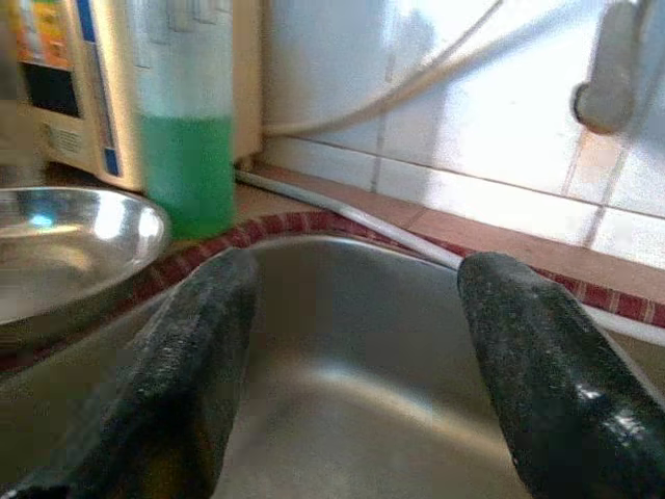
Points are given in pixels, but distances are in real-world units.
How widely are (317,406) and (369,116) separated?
0.874 feet

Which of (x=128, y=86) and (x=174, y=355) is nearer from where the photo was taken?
(x=174, y=355)

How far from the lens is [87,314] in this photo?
0.627 ft

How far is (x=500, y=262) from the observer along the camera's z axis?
0.09 meters

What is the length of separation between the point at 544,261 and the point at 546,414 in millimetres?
286

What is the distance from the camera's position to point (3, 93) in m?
0.31

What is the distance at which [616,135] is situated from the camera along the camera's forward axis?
1.010 ft

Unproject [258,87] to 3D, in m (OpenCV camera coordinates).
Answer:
(-0.074, -0.156, 0.418)

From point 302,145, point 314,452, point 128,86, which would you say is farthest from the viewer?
point 302,145

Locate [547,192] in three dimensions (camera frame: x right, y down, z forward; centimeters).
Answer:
(17.7, -4.2, 34.3)

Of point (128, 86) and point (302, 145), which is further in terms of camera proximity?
point (302, 145)

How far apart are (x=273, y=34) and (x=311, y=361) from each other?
319 mm

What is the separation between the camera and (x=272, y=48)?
423 mm

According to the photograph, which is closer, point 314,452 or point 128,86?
point 128,86

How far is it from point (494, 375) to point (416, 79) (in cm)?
32.7

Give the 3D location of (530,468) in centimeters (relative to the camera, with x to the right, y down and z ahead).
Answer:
(3.1, 3.5, 6.6)

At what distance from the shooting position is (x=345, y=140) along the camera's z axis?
415mm

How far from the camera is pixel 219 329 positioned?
0.227ft

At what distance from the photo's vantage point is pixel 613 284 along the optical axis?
294 millimetres

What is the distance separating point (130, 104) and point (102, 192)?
6.4 cm

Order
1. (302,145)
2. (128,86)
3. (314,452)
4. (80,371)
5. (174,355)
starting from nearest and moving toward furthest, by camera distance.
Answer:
(174,355) < (80,371) < (128,86) < (314,452) < (302,145)

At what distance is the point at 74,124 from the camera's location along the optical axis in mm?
315

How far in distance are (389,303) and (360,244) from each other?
5.3 cm
